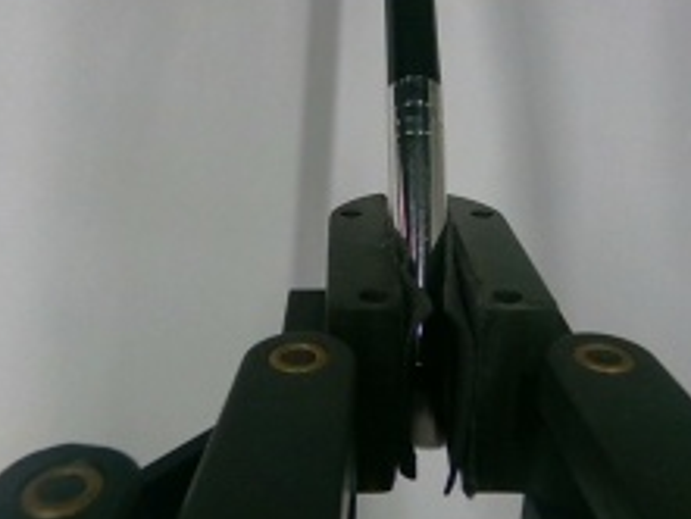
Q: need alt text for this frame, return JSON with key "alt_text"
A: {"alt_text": "Black robot gripper holding a slim black and silver object against a pale backdrop"}
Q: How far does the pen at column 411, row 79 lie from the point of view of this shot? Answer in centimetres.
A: 10.0cm
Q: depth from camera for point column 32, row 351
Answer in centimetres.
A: 16.5cm
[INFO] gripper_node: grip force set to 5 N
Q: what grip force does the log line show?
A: The log shows a grip force of 5 N.
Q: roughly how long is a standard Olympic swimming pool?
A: An Olympic swimming pool is 50 metres long.
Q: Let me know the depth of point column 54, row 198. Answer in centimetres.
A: 17.0cm
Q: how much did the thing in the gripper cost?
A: can't tell from the photo
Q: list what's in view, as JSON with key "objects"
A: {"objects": ["black gripper with two fingers", "slim black and silver rod-shaped object", "pale grey-white background"]}
